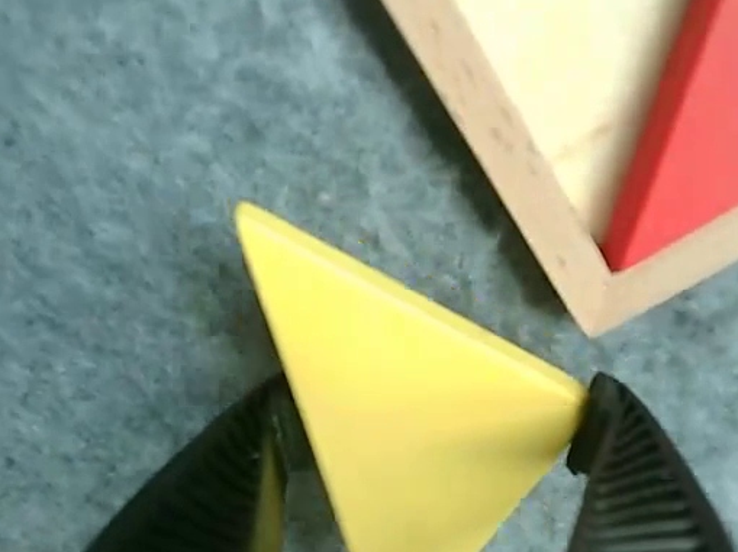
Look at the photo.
* **point <583, 390> observed depth:** 4in
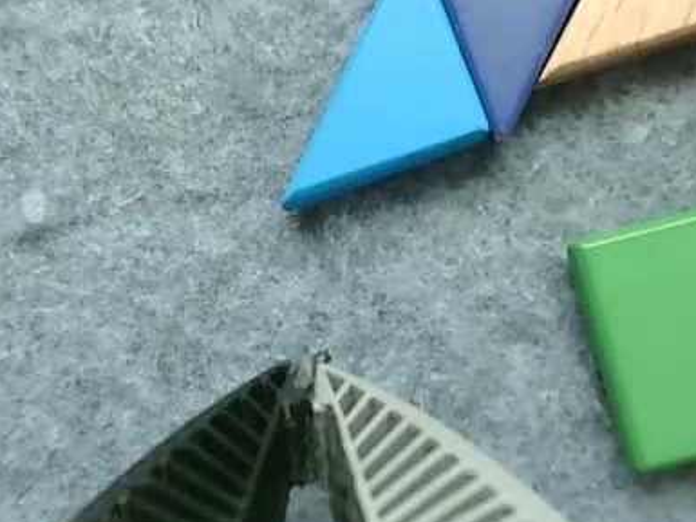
* **point <161, 73> observed depth:** 5in
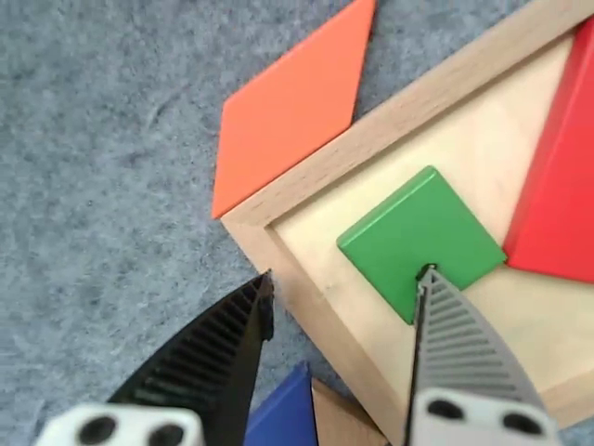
* **point <426, 20> observed depth:** 4in
